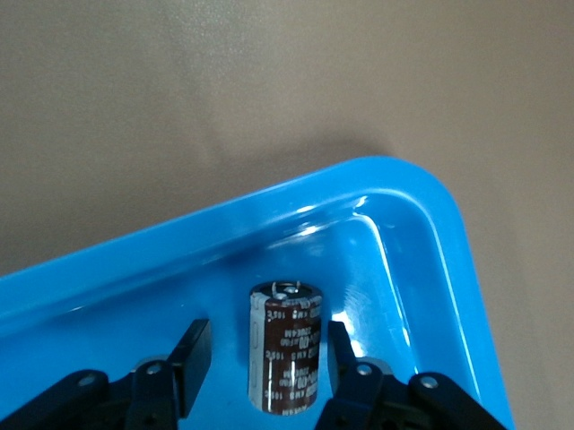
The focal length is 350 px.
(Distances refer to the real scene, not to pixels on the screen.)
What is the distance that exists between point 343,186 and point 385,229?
0.135ft

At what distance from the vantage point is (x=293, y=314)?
0.13 meters

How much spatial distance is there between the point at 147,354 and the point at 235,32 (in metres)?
0.14

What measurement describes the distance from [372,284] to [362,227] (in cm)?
2.8

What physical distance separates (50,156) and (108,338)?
3.18 inches

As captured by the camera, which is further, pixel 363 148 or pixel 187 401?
pixel 363 148

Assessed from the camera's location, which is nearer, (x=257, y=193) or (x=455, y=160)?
(x=257, y=193)

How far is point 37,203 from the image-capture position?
144 millimetres

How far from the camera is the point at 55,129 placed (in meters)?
0.14

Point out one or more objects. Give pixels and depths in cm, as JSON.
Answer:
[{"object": "brown capacitor", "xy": [288, 346], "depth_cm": 13.1}]

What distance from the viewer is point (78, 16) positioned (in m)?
0.14

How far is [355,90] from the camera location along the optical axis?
153 millimetres

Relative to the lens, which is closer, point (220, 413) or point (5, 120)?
point (5, 120)

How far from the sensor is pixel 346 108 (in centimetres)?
15.4

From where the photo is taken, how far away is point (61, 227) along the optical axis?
146 mm

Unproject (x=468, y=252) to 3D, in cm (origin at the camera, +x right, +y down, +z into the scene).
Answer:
(6.9, 1.3, 13.3)

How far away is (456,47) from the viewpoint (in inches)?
6.14

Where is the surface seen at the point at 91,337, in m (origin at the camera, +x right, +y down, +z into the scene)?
(-0.086, 0.051, 0.149)
